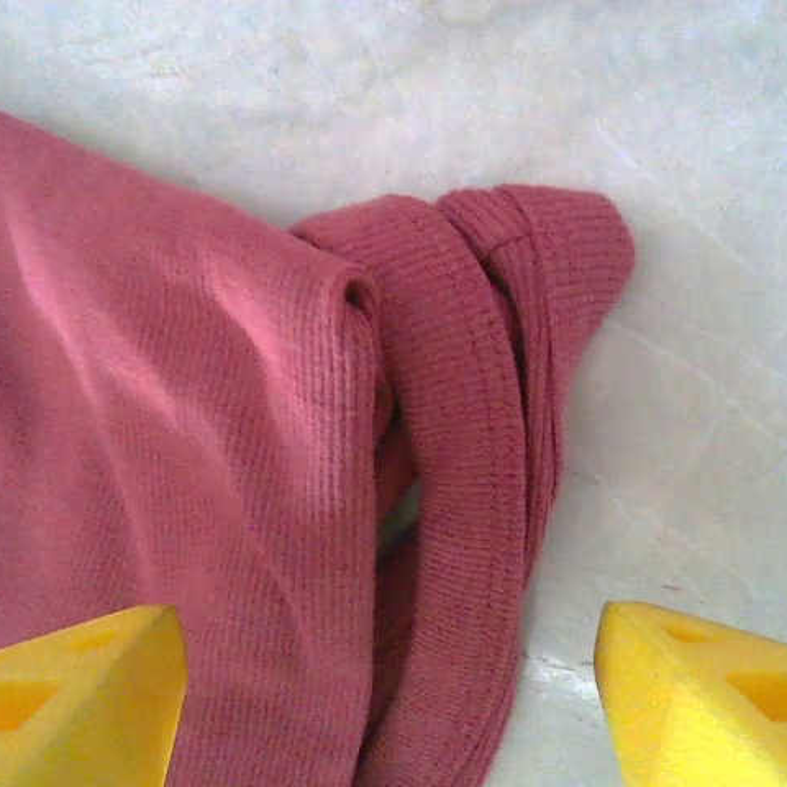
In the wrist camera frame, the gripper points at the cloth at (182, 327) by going up.
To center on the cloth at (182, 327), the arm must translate left.
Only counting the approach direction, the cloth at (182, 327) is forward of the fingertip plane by 4.3 cm.
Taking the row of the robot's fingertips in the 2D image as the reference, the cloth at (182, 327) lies above it.
